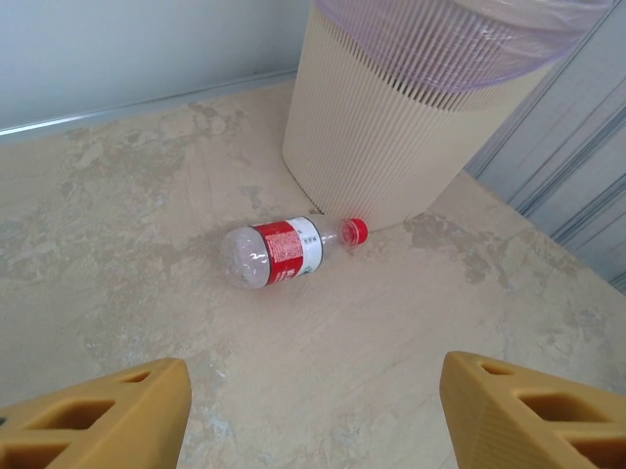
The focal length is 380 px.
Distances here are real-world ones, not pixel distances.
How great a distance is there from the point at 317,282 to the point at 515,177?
1.548ft

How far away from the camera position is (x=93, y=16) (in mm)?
497

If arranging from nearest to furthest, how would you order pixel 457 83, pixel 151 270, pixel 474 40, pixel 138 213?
pixel 474 40
pixel 457 83
pixel 151 270
pixel 138 213

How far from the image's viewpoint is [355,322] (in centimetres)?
41.1

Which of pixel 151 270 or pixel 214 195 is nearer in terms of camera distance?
pixel 151 270

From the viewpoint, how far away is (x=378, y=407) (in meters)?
0.36

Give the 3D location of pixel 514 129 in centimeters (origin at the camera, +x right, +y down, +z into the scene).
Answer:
(35.6, -17.8, 65.7)

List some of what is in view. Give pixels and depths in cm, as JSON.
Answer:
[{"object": "bench", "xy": [391, 322], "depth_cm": 42.4}, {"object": "red-labelled bottle", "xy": [279, 252], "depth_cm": 36.2}]

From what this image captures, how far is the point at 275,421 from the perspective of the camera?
32.6cm

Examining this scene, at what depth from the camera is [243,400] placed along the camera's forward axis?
0.33 meters

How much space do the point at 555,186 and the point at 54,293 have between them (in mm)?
732

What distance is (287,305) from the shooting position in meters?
0.40

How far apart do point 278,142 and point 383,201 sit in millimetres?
211

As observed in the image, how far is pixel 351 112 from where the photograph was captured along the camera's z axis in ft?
1.31

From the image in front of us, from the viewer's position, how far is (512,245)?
574 millimetres

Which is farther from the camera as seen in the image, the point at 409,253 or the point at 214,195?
the point at 409,253

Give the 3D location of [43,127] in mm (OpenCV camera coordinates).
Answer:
(-335, -132, 476)

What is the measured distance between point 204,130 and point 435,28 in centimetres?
35.2
